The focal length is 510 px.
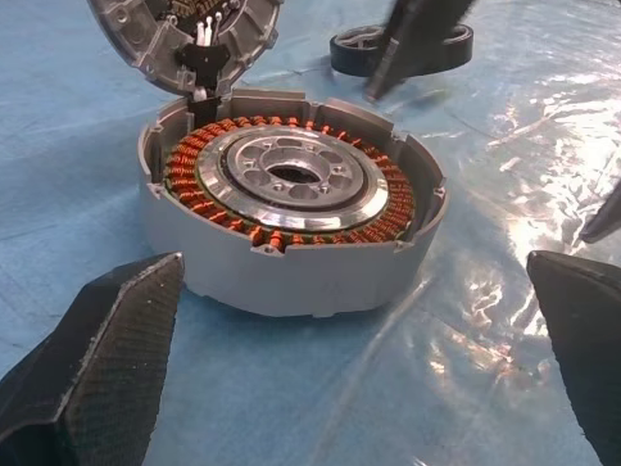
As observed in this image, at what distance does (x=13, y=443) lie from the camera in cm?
5.6

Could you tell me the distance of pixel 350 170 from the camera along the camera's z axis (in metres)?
0.157

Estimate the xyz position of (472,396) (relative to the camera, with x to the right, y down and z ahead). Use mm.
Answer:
(43, 44, 137)

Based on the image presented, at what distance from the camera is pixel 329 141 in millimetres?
169

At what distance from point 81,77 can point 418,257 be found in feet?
0.601

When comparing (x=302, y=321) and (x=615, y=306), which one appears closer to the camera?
(x=615, y=306)

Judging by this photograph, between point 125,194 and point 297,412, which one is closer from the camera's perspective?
point 297,412

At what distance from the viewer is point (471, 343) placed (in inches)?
5.96

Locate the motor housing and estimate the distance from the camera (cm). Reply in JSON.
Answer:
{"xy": [290, 211], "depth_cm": 13.6}

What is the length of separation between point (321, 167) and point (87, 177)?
0.277 ft

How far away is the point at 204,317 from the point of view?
0.140 m

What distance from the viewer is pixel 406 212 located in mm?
148

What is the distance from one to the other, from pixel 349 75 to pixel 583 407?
22.9 centimetres

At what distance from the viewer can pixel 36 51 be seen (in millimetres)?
244

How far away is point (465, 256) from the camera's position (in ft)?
0.600

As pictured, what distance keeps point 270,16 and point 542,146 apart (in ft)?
0.531

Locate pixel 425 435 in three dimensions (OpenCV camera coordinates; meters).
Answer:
(0.028, 0.050, 0.125)

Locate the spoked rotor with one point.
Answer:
(447, 54)

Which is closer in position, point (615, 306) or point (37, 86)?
point (615, 306)
